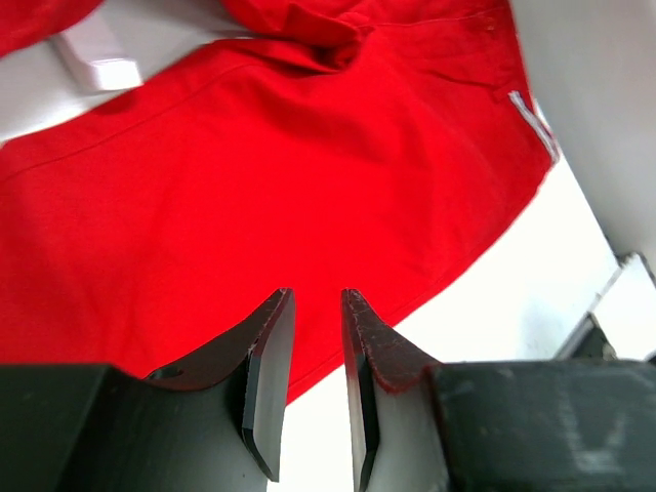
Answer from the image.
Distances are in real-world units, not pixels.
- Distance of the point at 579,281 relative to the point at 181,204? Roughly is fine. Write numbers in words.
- forty-eight centimetres
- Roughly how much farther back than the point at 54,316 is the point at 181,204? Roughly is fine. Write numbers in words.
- five centimetres
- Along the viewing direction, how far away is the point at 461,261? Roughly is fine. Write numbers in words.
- thirty-eight centimetres
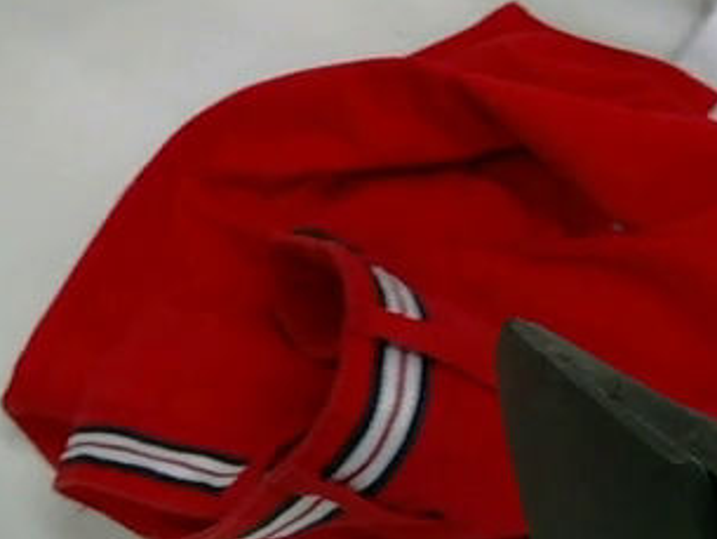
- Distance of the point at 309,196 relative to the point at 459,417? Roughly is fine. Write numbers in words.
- twenty-three centimetres
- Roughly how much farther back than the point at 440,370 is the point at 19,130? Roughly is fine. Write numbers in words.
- twenty-eight centimetres
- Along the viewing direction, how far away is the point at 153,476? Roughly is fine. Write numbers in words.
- thirty-five centimetres
